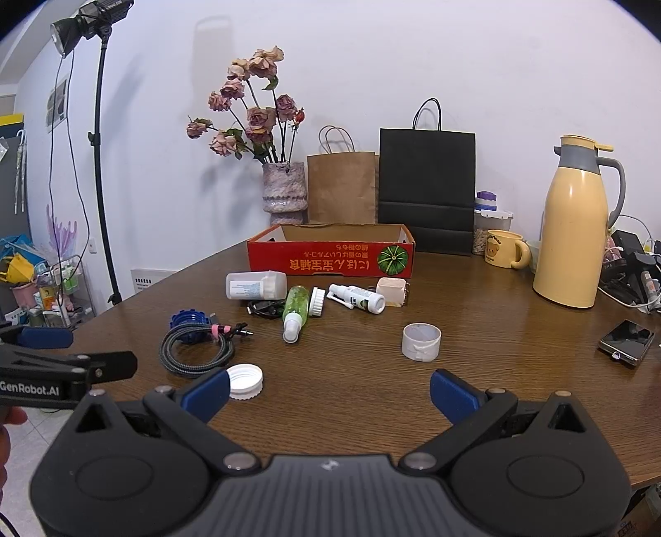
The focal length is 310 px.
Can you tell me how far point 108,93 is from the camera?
963mm

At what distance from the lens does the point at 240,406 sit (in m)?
0.267

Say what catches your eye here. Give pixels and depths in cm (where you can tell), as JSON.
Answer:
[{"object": "phone", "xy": [627, 342]}, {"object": "light stand", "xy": [98, 166], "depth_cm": 72.3}, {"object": "blue cap", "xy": [188, 321], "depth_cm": 38.5}, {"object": "white nasal spray", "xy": [360, 298], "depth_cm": 44.6}, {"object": "green spray bottle", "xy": [296, 308], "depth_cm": 40.3}, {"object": "white tape ring", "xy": [422, 341]}]

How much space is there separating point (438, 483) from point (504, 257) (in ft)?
2.404

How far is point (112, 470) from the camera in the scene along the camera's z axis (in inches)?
1.66

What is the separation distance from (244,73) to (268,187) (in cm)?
35.0

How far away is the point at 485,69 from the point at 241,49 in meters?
0.816

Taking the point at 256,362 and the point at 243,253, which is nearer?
the point at 256,362

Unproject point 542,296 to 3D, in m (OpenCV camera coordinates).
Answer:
(0.400, -0.005, 0.483)

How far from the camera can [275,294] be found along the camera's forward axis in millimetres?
451

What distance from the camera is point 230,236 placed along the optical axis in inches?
42.31

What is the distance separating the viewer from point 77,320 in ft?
4.674

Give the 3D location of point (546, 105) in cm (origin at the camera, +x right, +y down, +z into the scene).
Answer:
(64.6, -58.1, 61.2)

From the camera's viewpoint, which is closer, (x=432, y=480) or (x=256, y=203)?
(x=432, y=480)

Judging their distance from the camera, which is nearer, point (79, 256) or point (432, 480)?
point (432, 480)

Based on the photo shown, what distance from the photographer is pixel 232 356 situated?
1.134 ft

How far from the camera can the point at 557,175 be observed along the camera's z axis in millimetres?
424

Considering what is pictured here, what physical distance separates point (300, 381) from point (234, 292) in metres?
0.210
